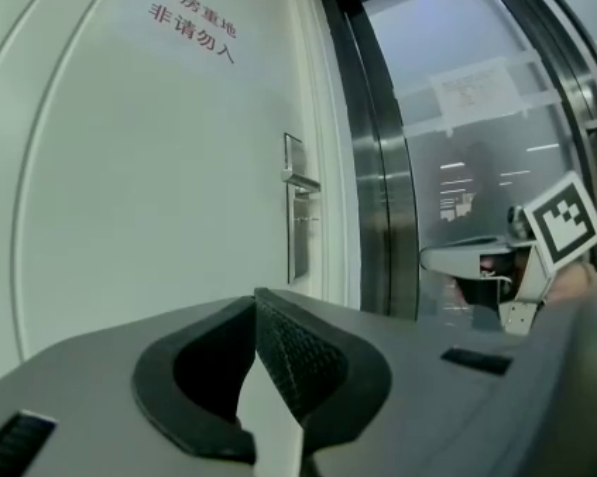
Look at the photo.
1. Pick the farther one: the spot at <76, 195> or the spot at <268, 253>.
The spot at <268, 253>
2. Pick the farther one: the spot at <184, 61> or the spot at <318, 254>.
The spot at <318, 254>
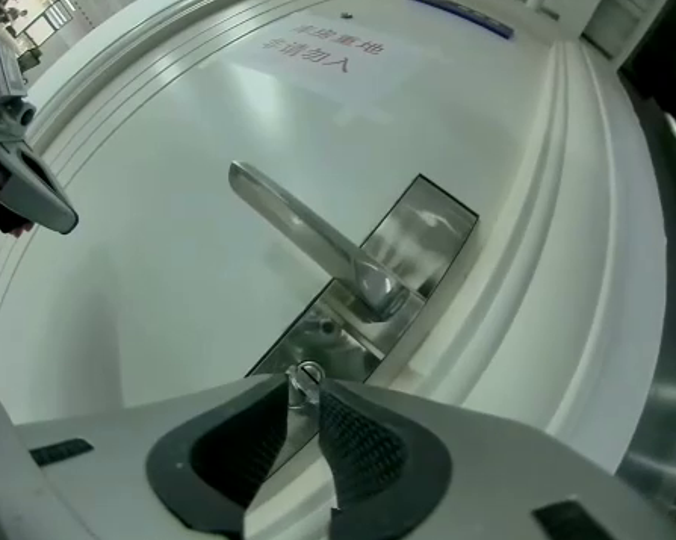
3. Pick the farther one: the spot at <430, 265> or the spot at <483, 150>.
The spot at <483, 150>
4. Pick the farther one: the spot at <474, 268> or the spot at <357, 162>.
The spot at <357, 162>
